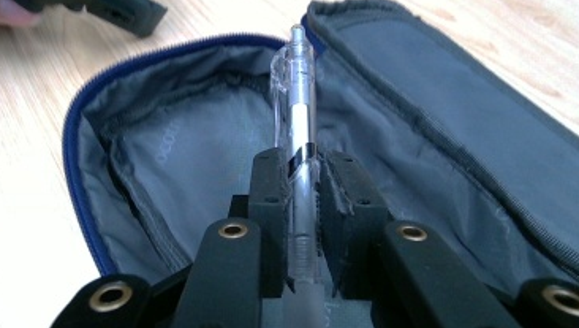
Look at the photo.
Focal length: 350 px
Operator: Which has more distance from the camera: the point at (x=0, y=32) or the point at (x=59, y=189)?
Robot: point at (x=0, y=32)
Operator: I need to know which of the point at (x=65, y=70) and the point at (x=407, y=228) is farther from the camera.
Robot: point at (x=65, y=70)
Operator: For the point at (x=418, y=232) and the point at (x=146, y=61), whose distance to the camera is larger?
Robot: point at (x=146, y=61)
